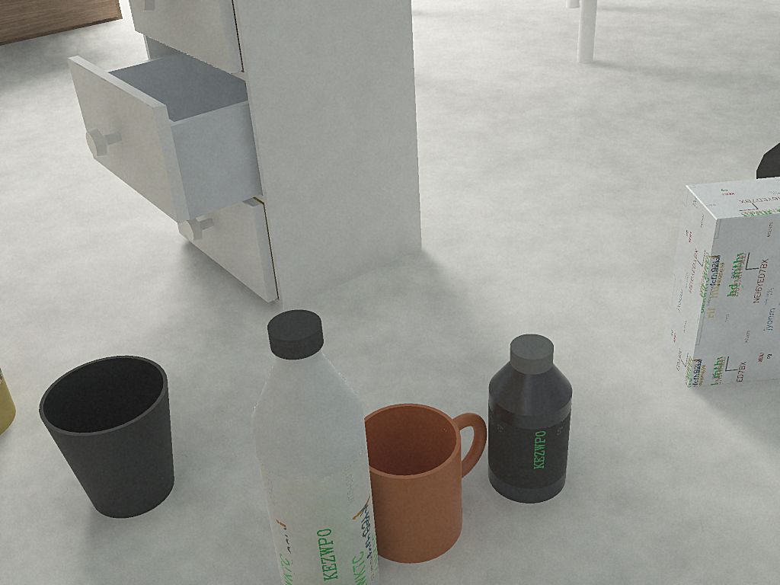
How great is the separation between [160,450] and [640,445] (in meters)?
0.37

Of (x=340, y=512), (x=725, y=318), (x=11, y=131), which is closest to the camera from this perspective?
(x=340, y=512)

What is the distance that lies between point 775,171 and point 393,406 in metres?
0.49

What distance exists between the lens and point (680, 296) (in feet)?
2.37

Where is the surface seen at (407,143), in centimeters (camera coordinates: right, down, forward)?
(1.8, -15.6, 87.8)

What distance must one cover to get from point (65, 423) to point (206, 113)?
29.1cm

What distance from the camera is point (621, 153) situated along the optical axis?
1.15 metres

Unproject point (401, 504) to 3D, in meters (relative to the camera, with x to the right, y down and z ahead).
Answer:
(0.007, 0.140, 0.553)

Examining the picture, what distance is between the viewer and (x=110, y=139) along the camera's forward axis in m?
0.79

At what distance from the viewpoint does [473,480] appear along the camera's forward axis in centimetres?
64.7

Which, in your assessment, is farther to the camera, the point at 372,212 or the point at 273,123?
the point at 372,212

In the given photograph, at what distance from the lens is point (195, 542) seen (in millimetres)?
610

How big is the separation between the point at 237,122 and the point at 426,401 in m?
0.30

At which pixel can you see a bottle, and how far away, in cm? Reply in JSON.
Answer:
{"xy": [529, 423], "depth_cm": 58.1}

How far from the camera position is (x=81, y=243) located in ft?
3.33

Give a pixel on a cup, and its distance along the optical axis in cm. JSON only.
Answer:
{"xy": [121, 454], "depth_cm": 59.0}

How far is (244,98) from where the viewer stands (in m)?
0.97

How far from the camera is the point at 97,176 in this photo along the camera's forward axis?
1.18m

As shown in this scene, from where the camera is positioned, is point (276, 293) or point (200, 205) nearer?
point (200, 205)
